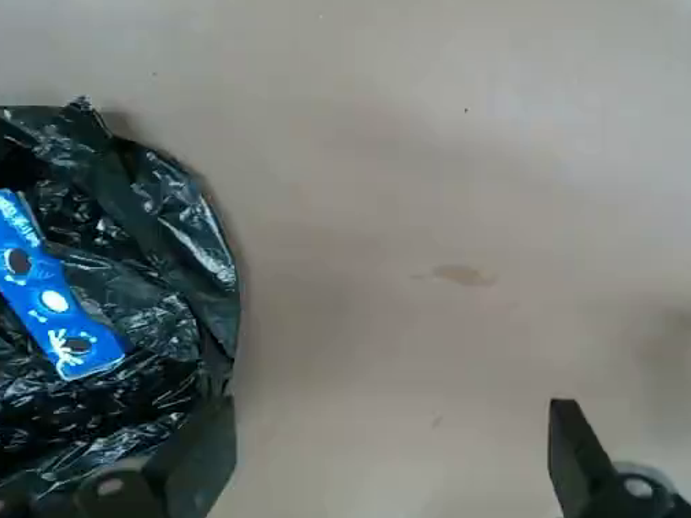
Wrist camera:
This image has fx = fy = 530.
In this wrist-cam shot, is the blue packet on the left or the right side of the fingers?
Pretty sure it's left.
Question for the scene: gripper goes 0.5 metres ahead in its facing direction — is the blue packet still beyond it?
Nope.
